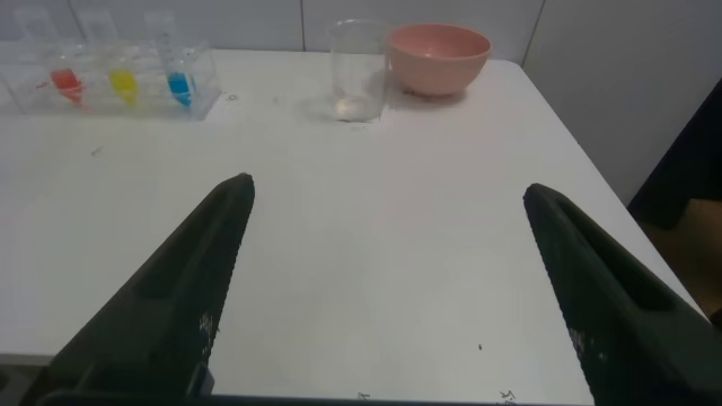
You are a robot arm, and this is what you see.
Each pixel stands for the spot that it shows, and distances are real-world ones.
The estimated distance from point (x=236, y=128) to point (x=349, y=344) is 12.8 inches.
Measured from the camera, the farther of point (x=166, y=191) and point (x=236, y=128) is point (x=236, y=128).
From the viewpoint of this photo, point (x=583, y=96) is 28.1 inches away.
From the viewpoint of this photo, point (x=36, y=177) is 15.1 inches away.
